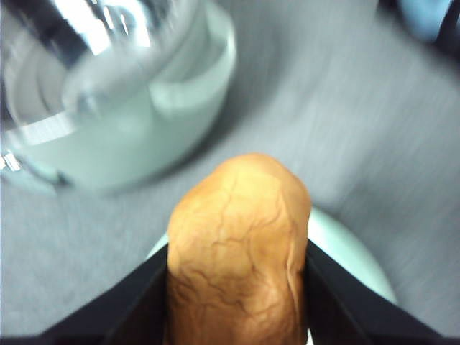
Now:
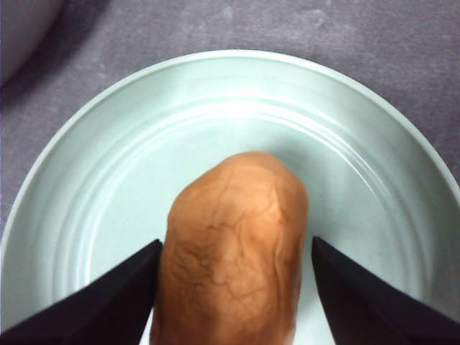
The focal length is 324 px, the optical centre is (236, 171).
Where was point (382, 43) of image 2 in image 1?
[379, 222]
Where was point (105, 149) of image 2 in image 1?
hidden
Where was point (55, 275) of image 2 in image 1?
hidden
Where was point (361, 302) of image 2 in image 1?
on the gripper
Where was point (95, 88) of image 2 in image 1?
hidden
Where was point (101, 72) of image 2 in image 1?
hidden
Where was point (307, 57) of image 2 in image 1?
[334, 216]
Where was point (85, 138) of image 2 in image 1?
hidden
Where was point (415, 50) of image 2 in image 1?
[396, 233]
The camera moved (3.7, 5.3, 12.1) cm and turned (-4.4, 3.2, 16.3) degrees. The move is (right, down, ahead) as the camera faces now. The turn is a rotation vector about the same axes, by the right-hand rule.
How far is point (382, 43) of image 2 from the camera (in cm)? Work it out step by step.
In image 1: (379, 222)
Lens distortion: small
Without the rotation = (379, 222) rotated by (4.4, -3.2, -16.3) degrees = (362, 158)
Shift in y = 158 - 43 = 115 px
Pixels from centre = 158 - 171 = -13 px
Depth = (focal length · move down - pixels from centre · move ahead) / shift = (324 · 5.3 - (-13) · 12.1) / 115 = (1717.2 - (-157.3)) / 115 = 1874.5 / 115 = 16.3 cm
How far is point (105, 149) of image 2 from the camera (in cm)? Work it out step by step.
In image 1: hidden, so can't triangulate
Depth ≈ 16.5 cm
